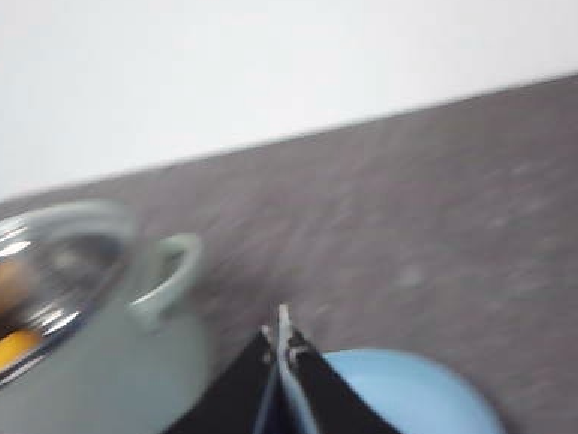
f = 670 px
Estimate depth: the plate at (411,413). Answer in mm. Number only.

404

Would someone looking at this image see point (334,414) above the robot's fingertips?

no

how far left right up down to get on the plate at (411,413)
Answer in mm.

79 right and 185 down

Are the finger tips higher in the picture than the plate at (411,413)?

yes

